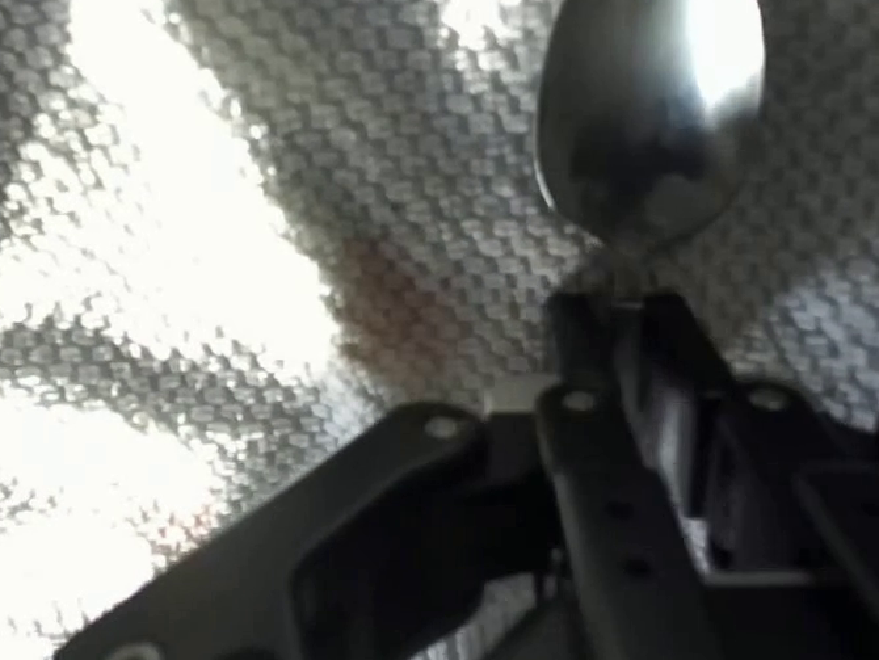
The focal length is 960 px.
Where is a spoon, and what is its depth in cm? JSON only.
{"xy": [648, 97], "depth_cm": 14.8}
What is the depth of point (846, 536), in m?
0.092
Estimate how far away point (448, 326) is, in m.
0.173
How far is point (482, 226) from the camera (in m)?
0.163
